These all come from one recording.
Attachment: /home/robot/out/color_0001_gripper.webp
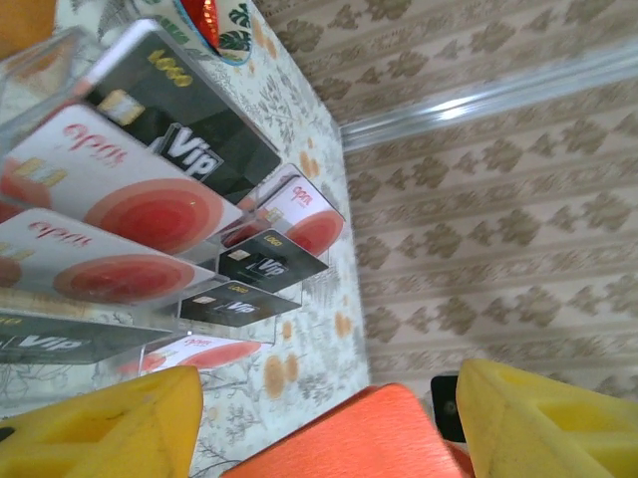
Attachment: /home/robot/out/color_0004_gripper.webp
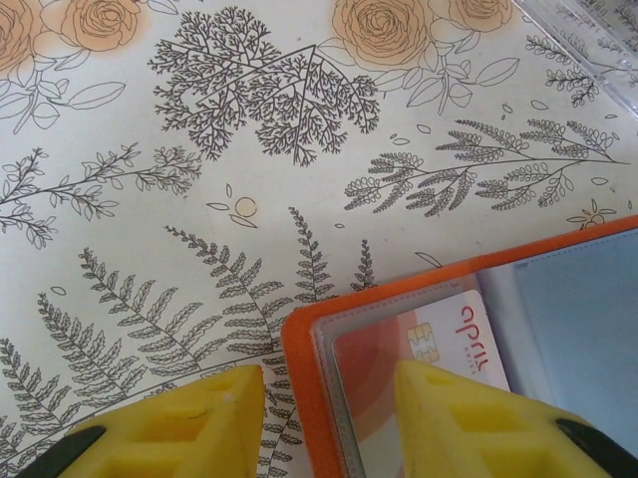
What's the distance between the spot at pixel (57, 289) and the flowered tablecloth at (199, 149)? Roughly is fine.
7 cm
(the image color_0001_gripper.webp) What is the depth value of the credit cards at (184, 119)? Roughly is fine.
14 cm
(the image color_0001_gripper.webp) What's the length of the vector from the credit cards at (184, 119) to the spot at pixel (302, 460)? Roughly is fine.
13 cm
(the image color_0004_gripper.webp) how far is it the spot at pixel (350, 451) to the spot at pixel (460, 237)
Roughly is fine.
8 cm
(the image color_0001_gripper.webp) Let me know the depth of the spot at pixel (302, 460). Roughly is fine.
13 cm
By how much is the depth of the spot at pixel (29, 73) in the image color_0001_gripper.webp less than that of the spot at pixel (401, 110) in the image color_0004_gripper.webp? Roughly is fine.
4 cm
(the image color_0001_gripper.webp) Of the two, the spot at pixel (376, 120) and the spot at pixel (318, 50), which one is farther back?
the spot at pixel (376, 120)
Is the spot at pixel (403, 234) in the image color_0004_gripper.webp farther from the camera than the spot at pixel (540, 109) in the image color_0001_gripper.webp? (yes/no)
no
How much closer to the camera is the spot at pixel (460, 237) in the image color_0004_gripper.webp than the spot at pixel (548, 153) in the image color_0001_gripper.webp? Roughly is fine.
56 cm
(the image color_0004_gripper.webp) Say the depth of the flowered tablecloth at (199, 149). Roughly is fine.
14 cm
